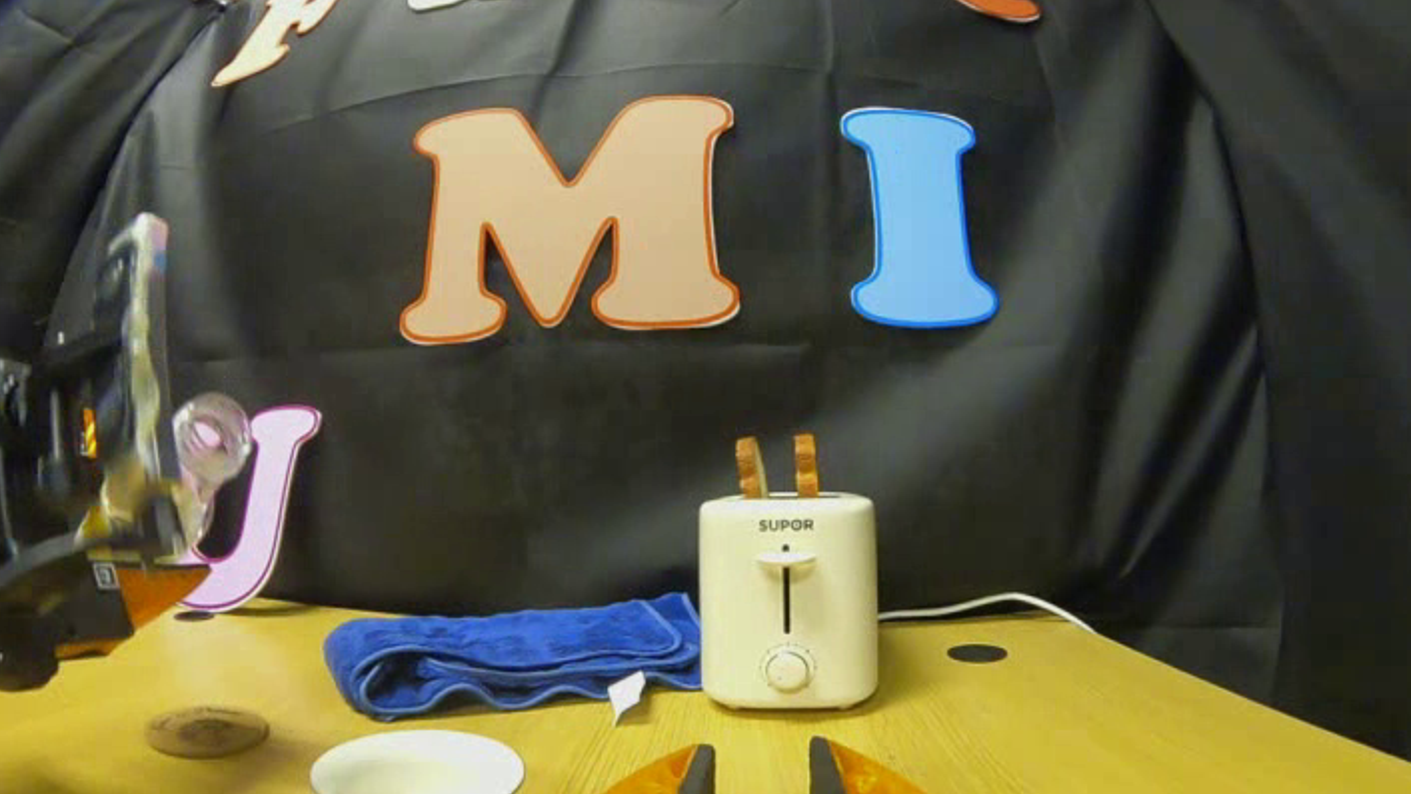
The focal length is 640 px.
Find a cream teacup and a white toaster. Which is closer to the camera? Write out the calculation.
Cream teacup: at (416, 785), depth ≈ 23.7 cm
White toaster: at (780, 545), depth ≈ 48.4 cm
Comparison: 23.7 < 48.4
Closer to the camera: cream teacup
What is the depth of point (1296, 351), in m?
0.623
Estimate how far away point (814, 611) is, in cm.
48.2
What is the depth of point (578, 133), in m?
0.698
